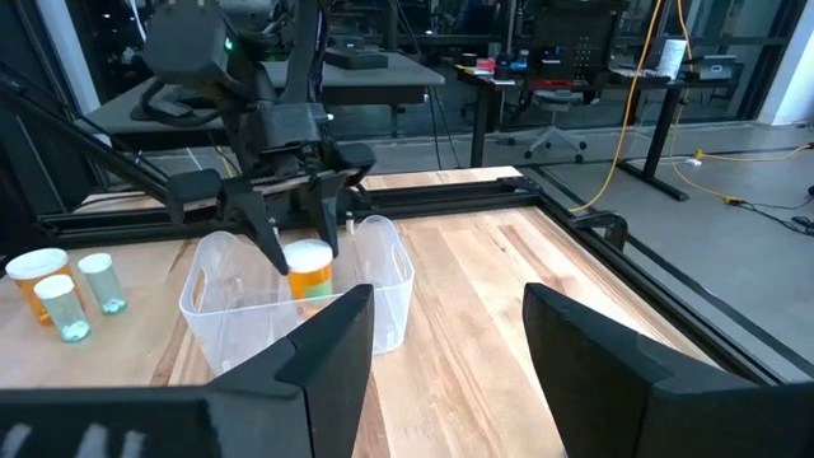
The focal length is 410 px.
### How far left or right should I steer the arm to line up with the orange bottle located at <309, 270> in mm?
left by 100

### How far is the orange bottle located at <309, 270> in front of your fingers, counting only the gripper's forward direction in mm? Digits only.
213

